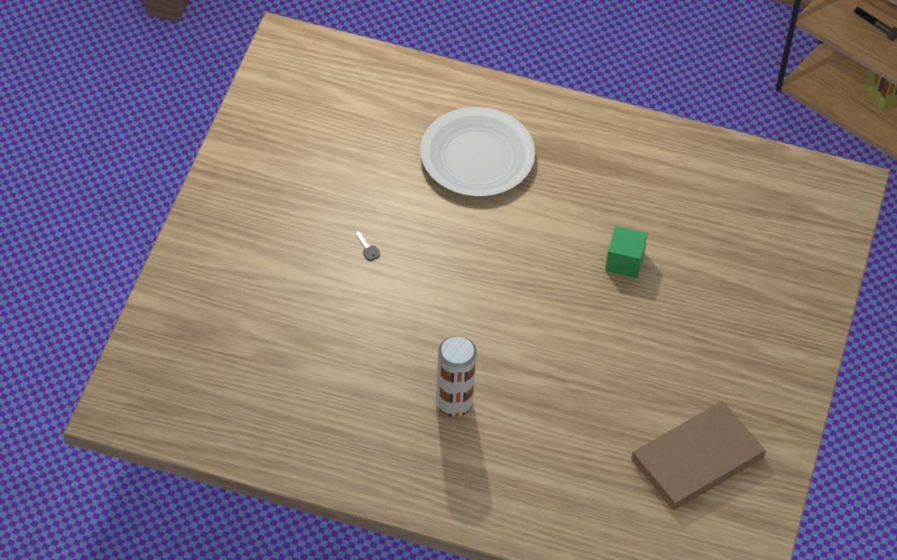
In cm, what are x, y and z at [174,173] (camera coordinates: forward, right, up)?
(480.8, -55.2, 21.5)

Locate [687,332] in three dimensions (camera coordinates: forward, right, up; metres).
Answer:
(3.478, 0.348, -0.077)

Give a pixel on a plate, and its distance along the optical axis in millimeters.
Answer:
(477, 151), 3660 millimeters

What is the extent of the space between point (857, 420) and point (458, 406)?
4.549 ft

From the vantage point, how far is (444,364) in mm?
3279

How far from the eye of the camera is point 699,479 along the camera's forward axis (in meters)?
3.306

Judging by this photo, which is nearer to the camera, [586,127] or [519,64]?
[586,127]

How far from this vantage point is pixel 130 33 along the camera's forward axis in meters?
5.024

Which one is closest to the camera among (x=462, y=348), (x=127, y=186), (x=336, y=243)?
(x=462, y=348)

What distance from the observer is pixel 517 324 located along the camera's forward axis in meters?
3.477

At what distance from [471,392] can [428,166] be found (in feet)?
1.421

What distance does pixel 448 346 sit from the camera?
3.288 m

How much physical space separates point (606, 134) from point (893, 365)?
115.1 cm

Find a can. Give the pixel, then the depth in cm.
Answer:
[455,376], 329.1 cm

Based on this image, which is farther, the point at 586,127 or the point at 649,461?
the point at 586,127

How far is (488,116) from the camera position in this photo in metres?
3.688

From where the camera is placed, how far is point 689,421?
11.029 ft

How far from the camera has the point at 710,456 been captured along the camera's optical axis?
131.07 inches

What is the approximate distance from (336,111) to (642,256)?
0.544 metres
